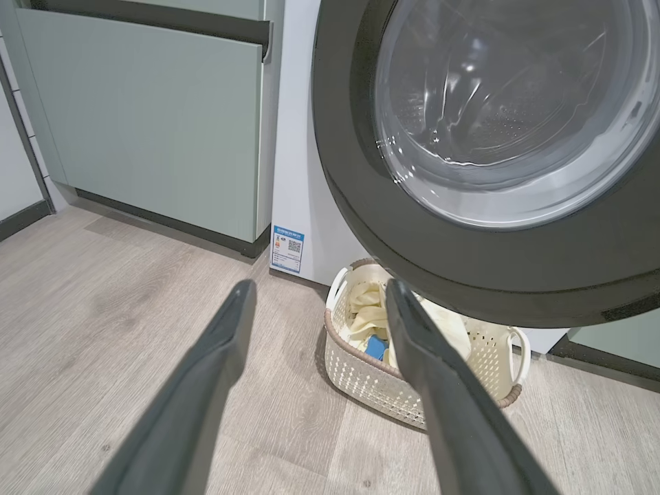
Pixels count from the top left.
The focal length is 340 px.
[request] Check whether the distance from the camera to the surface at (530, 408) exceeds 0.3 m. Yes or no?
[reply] Yes
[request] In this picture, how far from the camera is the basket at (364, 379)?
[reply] 0.501 m
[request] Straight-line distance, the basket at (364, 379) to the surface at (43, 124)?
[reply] 0.879 m
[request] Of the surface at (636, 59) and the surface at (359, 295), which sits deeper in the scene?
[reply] The surface at (359, 295)
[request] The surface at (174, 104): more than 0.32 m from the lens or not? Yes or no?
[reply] Yes
